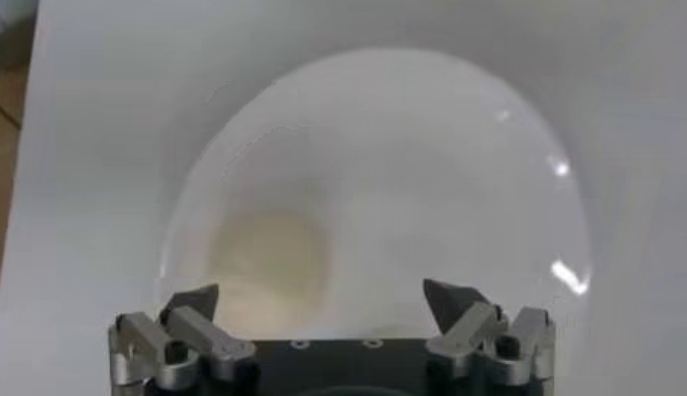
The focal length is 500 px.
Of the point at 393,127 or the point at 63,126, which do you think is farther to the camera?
the point at 393,127

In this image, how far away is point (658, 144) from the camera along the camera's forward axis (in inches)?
17.00

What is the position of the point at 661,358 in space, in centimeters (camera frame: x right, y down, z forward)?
(26.9, 13.5, 45.3)

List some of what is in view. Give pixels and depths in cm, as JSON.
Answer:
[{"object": "plate", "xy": [451, 147], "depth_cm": 37.1}, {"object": "baozi", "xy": [267, 263], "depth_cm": 34.2}]

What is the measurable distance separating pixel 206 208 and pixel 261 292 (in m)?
0.070

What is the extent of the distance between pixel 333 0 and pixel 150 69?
0.436 feet

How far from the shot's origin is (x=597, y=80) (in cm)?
41.0

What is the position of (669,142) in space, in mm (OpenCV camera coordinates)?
(268, -46, 435)

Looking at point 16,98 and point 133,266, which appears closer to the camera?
point 133,266

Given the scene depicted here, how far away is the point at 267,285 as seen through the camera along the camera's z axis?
0.343m

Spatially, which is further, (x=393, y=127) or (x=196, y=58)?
(x=393, y=127)

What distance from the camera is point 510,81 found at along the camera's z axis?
1.273ft

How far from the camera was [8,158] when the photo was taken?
92.0 centimetres

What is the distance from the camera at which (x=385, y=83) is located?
0.345 metres

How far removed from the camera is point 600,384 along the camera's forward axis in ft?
1.433

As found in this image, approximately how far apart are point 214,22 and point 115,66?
0.230 feet

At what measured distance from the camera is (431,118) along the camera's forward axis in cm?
36.2

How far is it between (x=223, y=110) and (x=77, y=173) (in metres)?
0.102
